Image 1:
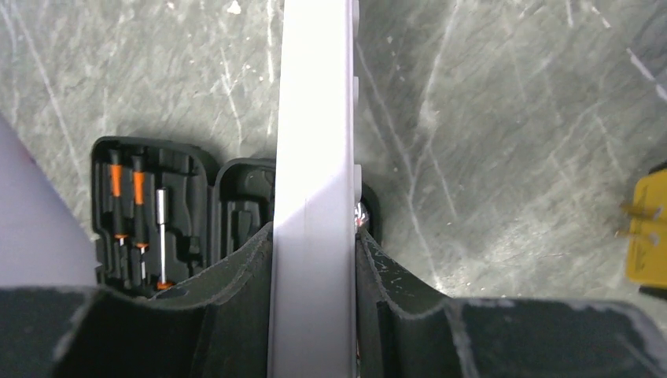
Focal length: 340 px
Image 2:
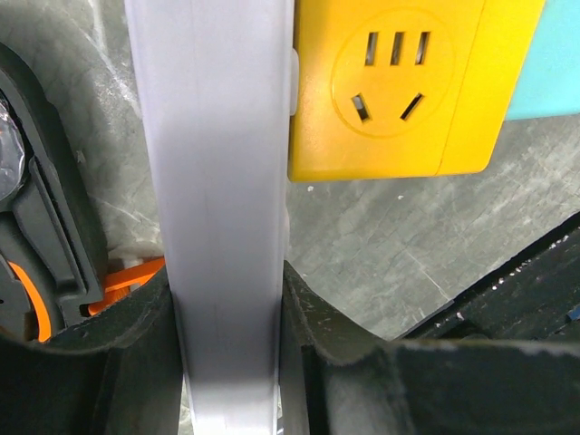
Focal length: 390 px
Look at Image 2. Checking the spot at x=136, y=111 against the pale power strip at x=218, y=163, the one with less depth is the pale power strip at x=218, y=163.
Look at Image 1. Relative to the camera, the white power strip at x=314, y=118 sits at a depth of 13 cm.
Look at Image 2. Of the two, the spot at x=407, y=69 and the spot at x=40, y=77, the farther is the spot at x=40, y=77.
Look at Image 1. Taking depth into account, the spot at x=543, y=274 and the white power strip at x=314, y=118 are 21 cm apart.
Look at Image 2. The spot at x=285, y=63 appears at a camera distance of 8 cm.
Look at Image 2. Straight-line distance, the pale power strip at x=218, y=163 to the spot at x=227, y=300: 4 cm.
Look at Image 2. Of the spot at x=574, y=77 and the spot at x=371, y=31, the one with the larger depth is the spot at x=574, y=77.
